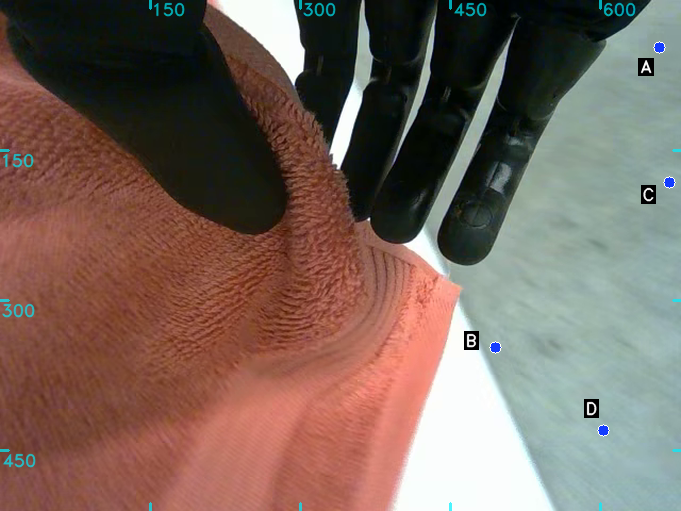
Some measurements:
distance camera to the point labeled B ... 49.3 cm.
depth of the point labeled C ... 41.7 cm.
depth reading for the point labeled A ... 43.7 cm.
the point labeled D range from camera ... 42.2 cm.
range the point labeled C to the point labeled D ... 25.9 cm.
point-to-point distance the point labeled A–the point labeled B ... 36.6 cm.
